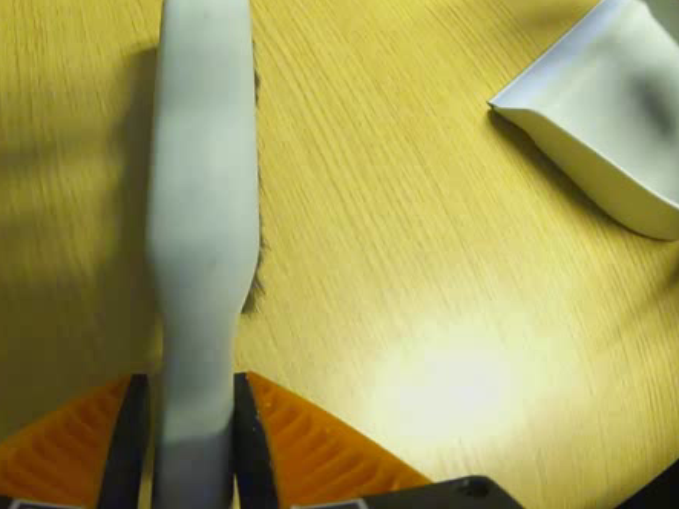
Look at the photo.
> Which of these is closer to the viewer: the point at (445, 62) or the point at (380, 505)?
point at (380, 505)
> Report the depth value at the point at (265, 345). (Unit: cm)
17.6
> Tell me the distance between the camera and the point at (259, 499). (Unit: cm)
9.4
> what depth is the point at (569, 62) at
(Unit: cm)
23.4
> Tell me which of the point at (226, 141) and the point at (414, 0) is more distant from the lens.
point at (414, 0)
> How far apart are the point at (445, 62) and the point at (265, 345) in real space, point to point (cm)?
16.3
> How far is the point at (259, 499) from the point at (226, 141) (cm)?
10.6
